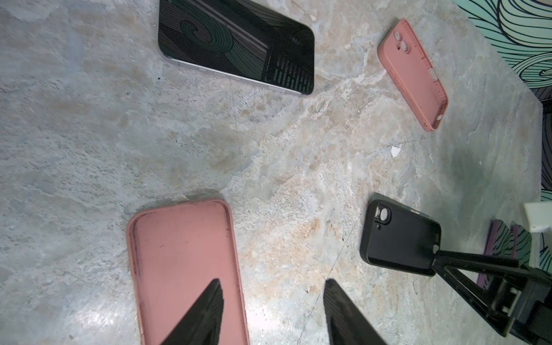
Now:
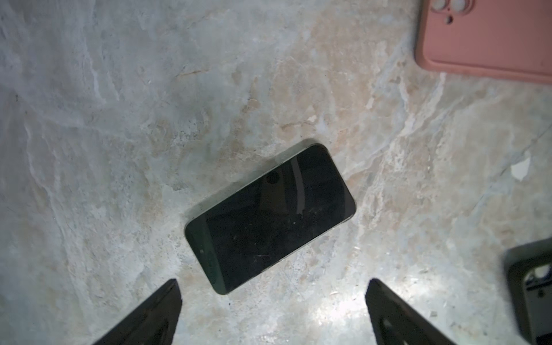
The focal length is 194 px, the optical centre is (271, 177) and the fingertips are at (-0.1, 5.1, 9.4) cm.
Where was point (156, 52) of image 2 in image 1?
out of view
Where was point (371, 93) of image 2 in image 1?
[350, 41]
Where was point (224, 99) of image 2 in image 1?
out of view
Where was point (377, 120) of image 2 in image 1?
[346, 58]
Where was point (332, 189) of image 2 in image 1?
[303, 67]
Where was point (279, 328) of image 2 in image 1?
[197, 137]
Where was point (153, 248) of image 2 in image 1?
out of view
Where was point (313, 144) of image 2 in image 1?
[307, 30]
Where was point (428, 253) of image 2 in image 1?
[336, 162]
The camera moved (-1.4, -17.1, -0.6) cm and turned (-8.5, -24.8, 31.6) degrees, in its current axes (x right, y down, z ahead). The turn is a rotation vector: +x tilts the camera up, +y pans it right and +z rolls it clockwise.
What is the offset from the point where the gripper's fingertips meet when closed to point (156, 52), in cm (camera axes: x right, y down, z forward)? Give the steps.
Match in image 1: out of view, so can't triangulate
Depth ≈ 18.6 cm
Right of the camera ≈ -11.1 cm
Down from the camera ≈ -11.3 cm
From the fingertips = (right, down, depth) - fingertips = (-11.1, -11.3, 18.6) - (-0.1, 5.1, 9.4) = (-11.0, -16.4, 9.2) cm
Would closing now pinch that exact spot? no
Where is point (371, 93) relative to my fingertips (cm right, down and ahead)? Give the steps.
Match in image 1: (350, 41)
Lens distortion: small
With the camera's turn undone = (350, 41) rotated by (8.5, 24.8, -31.6) degrees = (351, -107)
Parallax in y = -107 - 93 = -200 px
Pixels from centre = -107 - 177 = -284 px
Depth = (focal length · move down - pixels from centre · move ahead) / parallax = (194 · (-17.1) - (-284) · (-0.6)) / (-200) = (-3317.4 - 170.4) / (-200) = -3487.8 / (-200) = 17.4 cm
Right of the camera ≈ 8.9 cm
Down from the camera ≈ -7.0 cm
From the fingertips = (right, down, depth) - fingertips = (8.9, -7.0, 17.4) - (-0.1, 5.1, 9.4) = (9.0, -12.1, 8.0) cm
Would closing now pinch that exact spot? no
